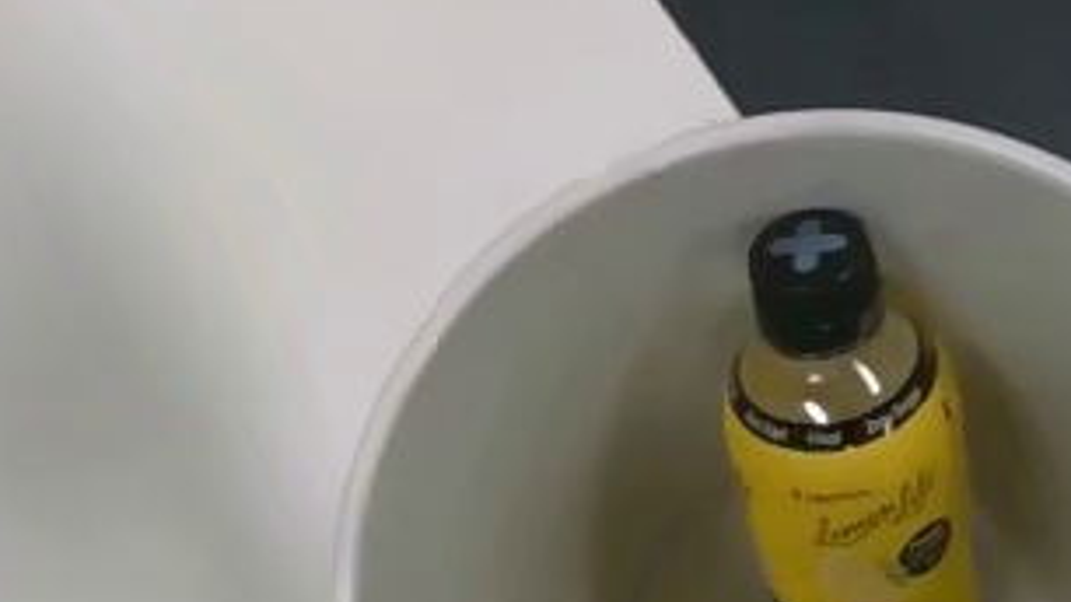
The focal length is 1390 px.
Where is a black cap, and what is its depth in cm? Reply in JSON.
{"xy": [806, 281], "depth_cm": 32.6}
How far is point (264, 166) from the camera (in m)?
0.622
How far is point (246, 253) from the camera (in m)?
0.611
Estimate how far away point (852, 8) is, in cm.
139.8
